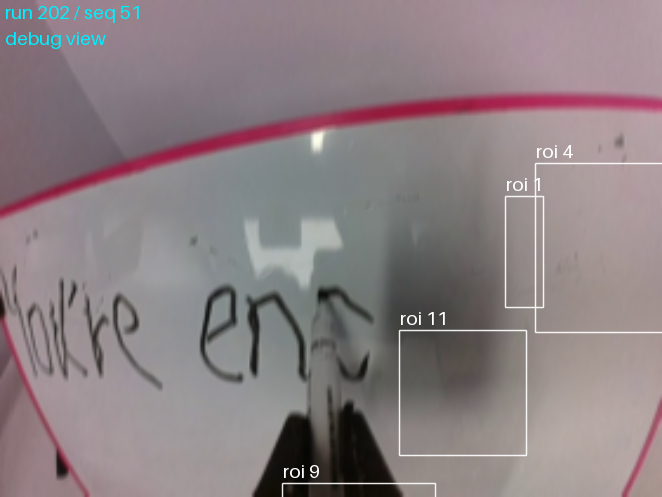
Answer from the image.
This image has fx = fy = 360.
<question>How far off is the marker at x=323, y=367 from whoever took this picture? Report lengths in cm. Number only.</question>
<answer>10.2</answer>
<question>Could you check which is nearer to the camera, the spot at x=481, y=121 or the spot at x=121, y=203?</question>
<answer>spot at x=481, y=121</answer>
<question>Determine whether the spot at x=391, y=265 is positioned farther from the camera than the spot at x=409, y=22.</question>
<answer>no</answer>
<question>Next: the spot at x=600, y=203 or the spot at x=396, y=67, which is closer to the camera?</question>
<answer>spot at x=600, y=203</answer>
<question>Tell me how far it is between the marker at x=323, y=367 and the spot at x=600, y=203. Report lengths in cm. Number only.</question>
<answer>12.3</answer>
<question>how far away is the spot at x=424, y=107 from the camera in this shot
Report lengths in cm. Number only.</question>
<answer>11.6</answer>
